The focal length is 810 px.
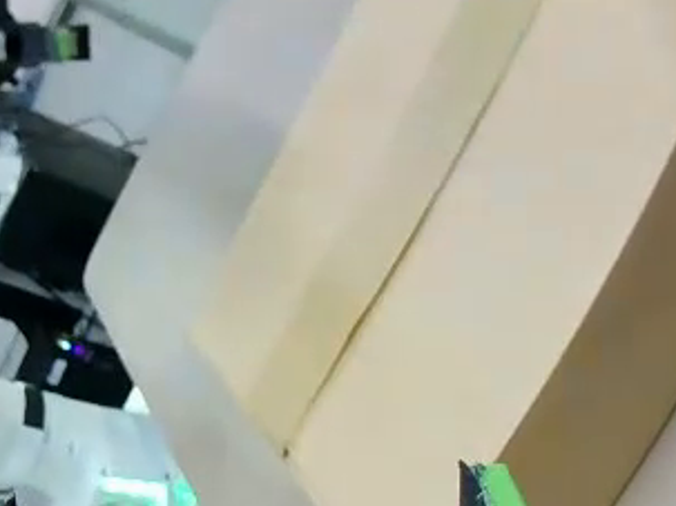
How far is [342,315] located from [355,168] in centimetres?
8.1

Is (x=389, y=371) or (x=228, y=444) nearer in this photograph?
(x=389, y=371)

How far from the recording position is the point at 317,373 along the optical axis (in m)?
0.384

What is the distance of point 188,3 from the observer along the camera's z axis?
3124 millimetres

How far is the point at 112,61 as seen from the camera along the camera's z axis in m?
3.655

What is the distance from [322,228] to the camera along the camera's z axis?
0.425 m

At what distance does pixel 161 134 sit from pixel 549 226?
0.663 meters

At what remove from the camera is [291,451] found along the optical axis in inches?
14.97

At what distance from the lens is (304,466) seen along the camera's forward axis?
36.9 cm

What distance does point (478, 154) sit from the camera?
1.166ft

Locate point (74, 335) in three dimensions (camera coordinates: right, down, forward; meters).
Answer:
(-0.736, 0.229, 2.189)

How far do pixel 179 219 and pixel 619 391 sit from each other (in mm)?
555

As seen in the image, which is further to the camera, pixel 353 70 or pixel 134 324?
pixel 134 324

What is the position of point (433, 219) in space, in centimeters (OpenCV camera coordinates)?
(4.3, -1.5, 36.3)

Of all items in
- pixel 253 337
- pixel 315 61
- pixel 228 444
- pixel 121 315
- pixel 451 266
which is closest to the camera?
pixel 451 266

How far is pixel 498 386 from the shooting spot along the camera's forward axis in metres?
0.304

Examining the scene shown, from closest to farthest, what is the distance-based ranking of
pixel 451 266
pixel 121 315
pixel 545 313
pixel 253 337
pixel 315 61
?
pixel 545 313
pixel 451 266
pixel 253 337
pixel 315 61
pixel 121 315

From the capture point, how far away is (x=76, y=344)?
2.155 metres

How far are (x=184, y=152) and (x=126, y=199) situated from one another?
11.9 cm

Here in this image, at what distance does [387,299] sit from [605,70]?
0.139 metres

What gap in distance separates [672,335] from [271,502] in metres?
0.325

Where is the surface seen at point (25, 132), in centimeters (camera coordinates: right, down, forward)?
(-78.3, -31.7, 194.4)

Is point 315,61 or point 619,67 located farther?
point 315,61
